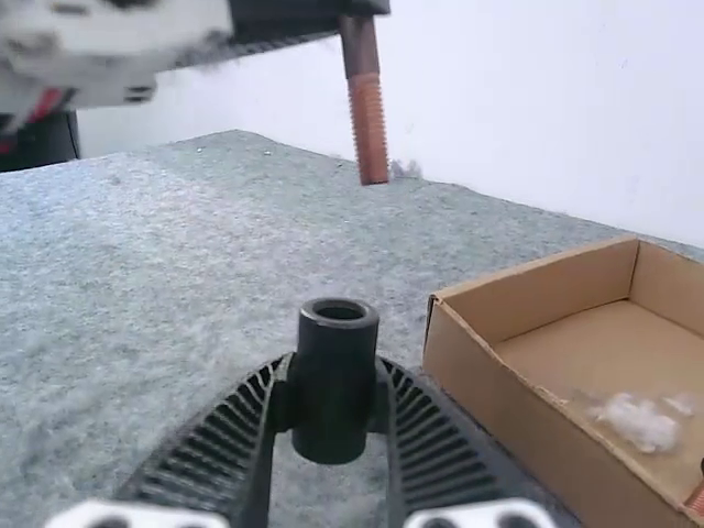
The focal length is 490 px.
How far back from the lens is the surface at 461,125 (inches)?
approximately 21 in

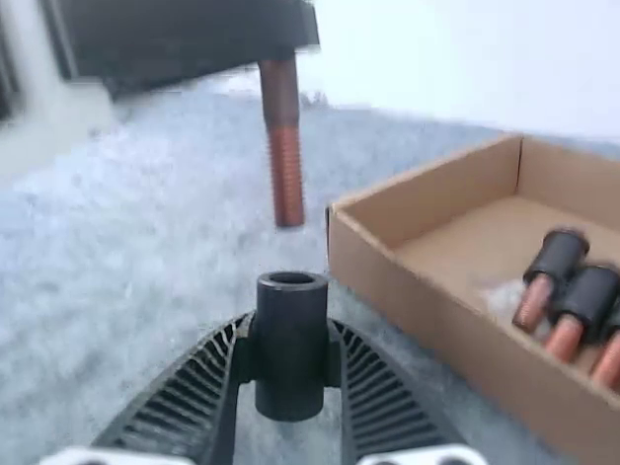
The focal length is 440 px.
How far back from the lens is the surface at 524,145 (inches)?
approximately 12 in

